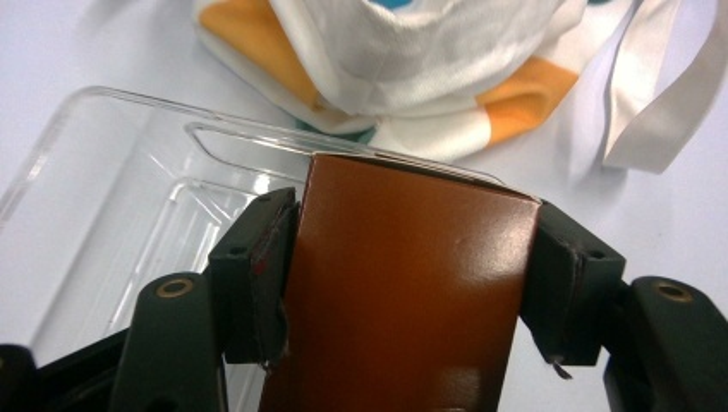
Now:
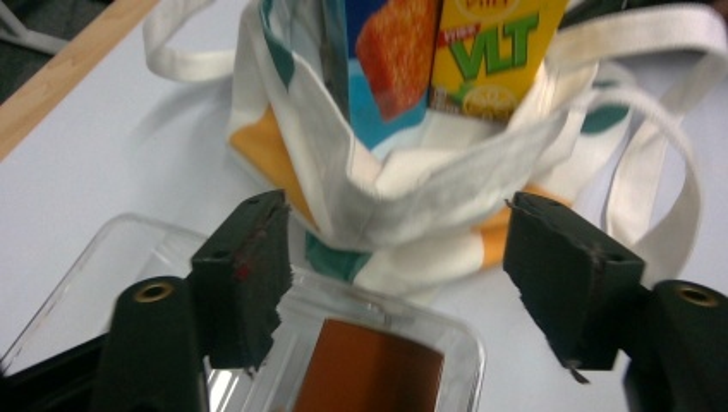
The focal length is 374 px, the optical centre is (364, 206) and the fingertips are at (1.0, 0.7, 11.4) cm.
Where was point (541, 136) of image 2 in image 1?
out of view
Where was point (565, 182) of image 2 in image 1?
[572, 53]
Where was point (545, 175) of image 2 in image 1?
[552, 45]
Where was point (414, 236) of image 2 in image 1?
[427, 97]
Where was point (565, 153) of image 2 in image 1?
[575, 16]
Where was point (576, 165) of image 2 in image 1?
[582, 35]
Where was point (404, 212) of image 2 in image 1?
[422, 55]
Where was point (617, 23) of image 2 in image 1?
out of view
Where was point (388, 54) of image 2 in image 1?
out of view
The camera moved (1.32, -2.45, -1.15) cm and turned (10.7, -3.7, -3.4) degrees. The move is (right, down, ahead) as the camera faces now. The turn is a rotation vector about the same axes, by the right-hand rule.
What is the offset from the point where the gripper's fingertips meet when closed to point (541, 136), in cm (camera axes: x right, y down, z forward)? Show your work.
Match in image 1: out of view, so can't triangulate
Depth ≈ 15.9 cm
Right of the camera = (x − centre x) × depth ÷ focal length = (541 − 364) × 15.9 ÷ 374 = 7.5 cm
Down from the camera = (y − centre y) × depth ÷ focal length = (136 − 206) × 15.9 ÷ 374 = -3.0 cm
From the fingertips = (right, down, depth) − fingertips = (7.5, -3.0, 15.9) − (1.0, 0.7, 11.4) = (6.5, -3.7, 4.5) cm
If I closed now, would that point be between the fingertips? no
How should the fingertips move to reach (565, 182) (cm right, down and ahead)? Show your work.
Match in image 1: (572, 53)
Lens distortion: small
Corrected for the turn = (572, 53) rotated by (-10.7, 3.7, 3.4) degrees = (599, 138)
Shift in y = 138 − 182 = -44 px
Pixels from centre = 138 − 206 = -68 px
Depth = (focal length × move down − pixels from centre × move ahead) ÷ shift = (374 × (-2.45) − (-68) × (-1.15)) ÷ (-44) = (-916.3 − 78.2) ÷ (-44) = -994.5 ÷ (-44) = 22.6 cm
Right of the camera ≈ 12.3 cm
Down from the camera ≈ -1.4 cm
From the fingertips = (right, down, depth) − fingertips = (12.3, -1.4, 22.6) − (1.0, 0.7, 11.4) = (11.3, -2.1, 11.2) cm
If I closed now, would that point be between the fingertips? no
